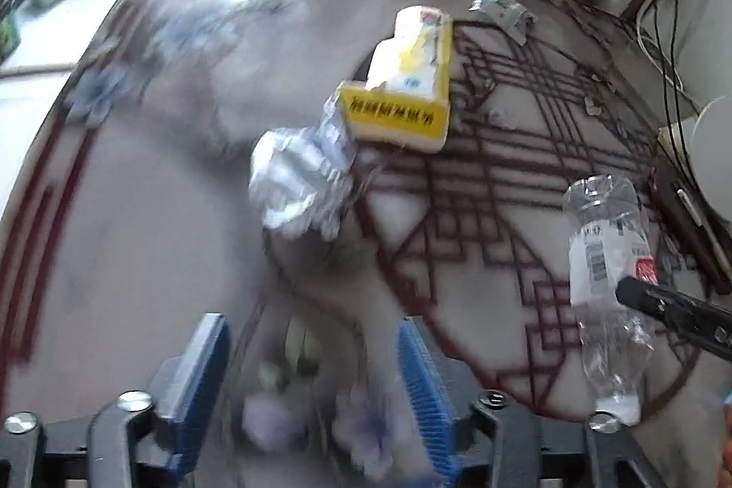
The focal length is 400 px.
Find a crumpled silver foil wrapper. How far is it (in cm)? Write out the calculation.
Location: (300, 178)
Endpoints: (250, 166), (350, 173)
Size in the image = √((350 - 250)² + (173 - 166)²) = 100 px
Physical size ≈ 5.4 cm
Distance = focal length · physical size / size in the image = 400 · 5.4 / 100 = 21.6 cm
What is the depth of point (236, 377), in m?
0.198
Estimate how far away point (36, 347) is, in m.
0.187
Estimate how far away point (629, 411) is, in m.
0.173
